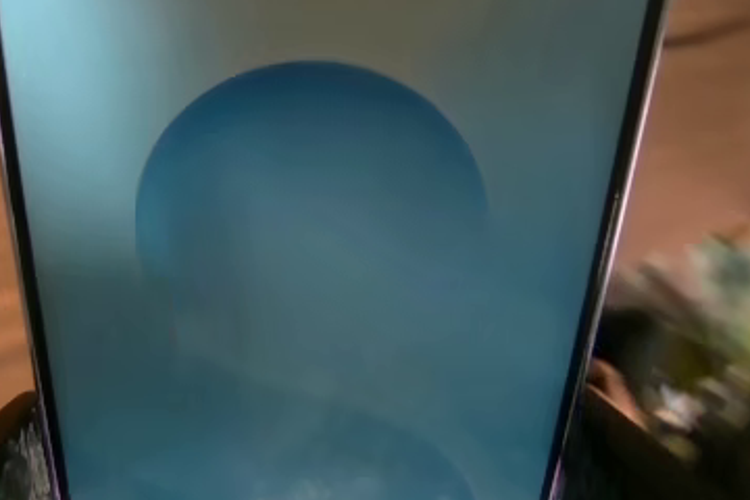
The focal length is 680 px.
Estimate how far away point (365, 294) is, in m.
0.081
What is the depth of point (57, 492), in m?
0.091
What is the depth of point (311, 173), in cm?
7.6
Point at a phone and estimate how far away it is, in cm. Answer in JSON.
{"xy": [323, 1], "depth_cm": 7.0}
